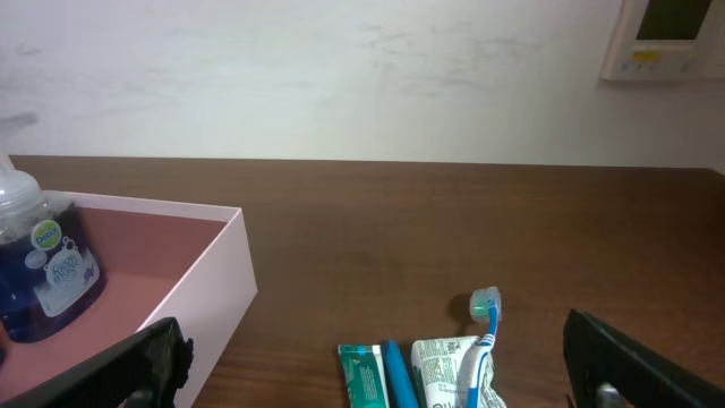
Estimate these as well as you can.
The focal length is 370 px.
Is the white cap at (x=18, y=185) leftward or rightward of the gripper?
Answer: Left
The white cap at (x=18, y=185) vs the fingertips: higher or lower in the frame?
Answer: Higher
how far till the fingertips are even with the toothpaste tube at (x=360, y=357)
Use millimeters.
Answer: 131 mm
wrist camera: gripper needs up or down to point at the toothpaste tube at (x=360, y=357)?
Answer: Down
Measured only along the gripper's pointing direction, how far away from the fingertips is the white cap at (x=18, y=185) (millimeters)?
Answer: 174 mm
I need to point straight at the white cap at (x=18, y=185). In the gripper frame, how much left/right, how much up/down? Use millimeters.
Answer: Left 251 mm, down 28 mm
